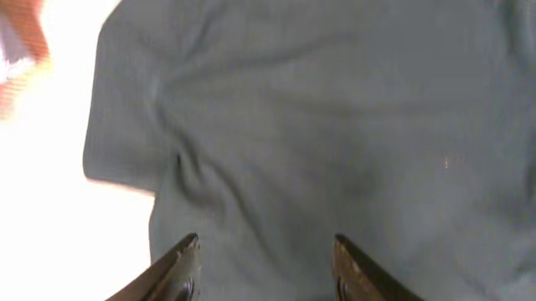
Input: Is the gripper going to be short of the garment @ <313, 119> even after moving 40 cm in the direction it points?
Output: no
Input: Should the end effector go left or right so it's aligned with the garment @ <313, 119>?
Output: right
